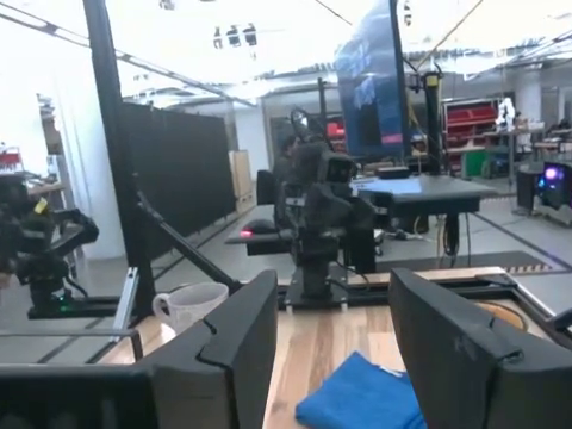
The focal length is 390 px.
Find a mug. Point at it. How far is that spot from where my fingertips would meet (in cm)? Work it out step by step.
Where the fingertips would meet: at (334, 282), depth ≈ 10.9 cm
Mug: at (193, 299), depth ≈ 66.8 cm
Forward = object depth − fingertip depth = 66.8 − 10.9 = 55.9 cm
Right of the fingertips ≈ -18.8 cm
Down from the fingertips ≈ 12.5 cm
Total distance = √(forward² + right² + down²) = √(55.9² + (-18.8)² + 12.5²) = 60.3 cm
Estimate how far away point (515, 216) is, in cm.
481.2
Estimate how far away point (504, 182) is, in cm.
548.8
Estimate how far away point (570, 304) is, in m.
2.53
